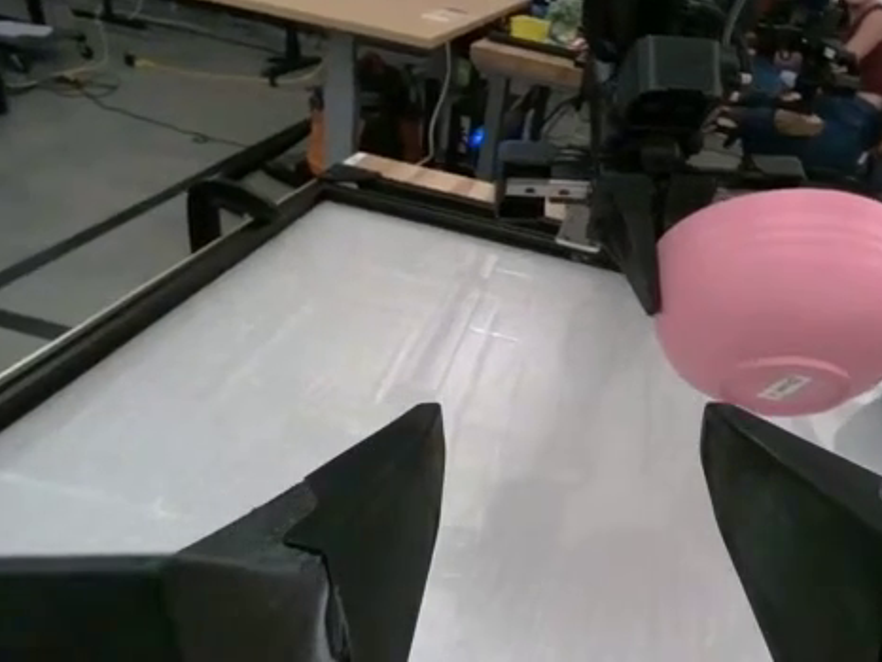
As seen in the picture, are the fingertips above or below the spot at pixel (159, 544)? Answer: In the picture, the fingertips are above the spot at pixel (159, 544).
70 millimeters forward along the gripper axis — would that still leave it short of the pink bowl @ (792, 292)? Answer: yep
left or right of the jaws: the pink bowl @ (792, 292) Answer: I'd say right.
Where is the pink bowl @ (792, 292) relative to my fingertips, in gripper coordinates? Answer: Move 116 millimeters right, 26 millimeters down and 174 millimeters forward.
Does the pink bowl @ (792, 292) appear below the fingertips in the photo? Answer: Nope.
